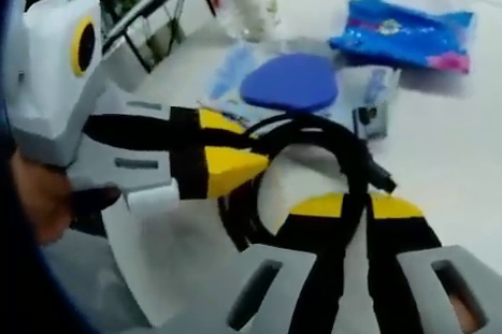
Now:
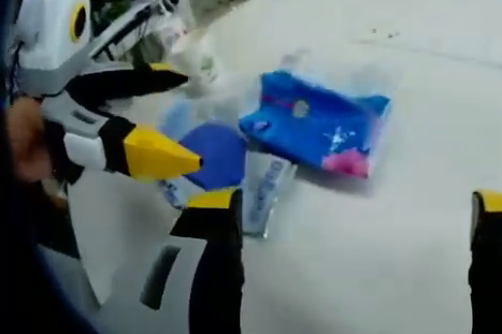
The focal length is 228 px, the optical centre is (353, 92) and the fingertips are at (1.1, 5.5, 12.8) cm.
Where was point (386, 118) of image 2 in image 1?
[473, 29]
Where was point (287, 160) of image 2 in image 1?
[389, 66]
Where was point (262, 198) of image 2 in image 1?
[373, 99]
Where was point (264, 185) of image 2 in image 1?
[372, 88]
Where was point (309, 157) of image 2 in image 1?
[413, 58]
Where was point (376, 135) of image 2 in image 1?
[469, 41]
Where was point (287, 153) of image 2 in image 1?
[390, 58]
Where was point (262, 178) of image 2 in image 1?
[366, 85]
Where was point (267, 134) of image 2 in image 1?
[362, 48]
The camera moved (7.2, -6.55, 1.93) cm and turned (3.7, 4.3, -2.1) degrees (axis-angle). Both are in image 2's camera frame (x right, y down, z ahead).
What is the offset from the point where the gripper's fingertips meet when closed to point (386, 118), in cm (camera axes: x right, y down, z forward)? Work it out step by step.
Same point in image 1: (473, 29)
Lens distortion: too large to triangulate
Depth ≈ 17.7 cm
Right of the camera = (x - centre x) × depth / focal length = (386 - 353) × 17.7 / 228 = 2.6 cm
Down from the camera = (y - centre y) × depth / focal length = (118 - 92) × 17.7 / 228 = 2.0 cm
Offset = (right, down, depth) - fingertips = (2.6, 2.0, 17.7) - (1.1, 5.5, 12.8) = (1.5, -3.5, 4.9) cm
Between the fingers? no
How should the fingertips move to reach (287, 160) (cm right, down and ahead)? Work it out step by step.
Same point in image 1: (389, 66)
Lens distortion: small
Without the rotation = (389, 66) rotated by (-3.7, -4.3, 2.1) degrees = (372, 82)
Disparity in x = 372 - 287 = 85 px
Pixels from centre = 372 - 353 = 19 px
Depth = (focal length × move right - pixels from centre × move ahead) / disparity = (228 × 7.2 - 19 × 1.93) / 85 = (1641.6 - 36.67) / 85 = 1604.93 / 85 = 18.9 cm
Right of the camera ≈ -5.8 cm
Down from the camera ≈ 6.0 cm
Offset = (right, down, depth) - fingertips = (-5.8, 6.0, 18.9) - (1.1, 5.5, 12.8) = (-6.9, 0.5, 6.1) cm
Between the fingers? no
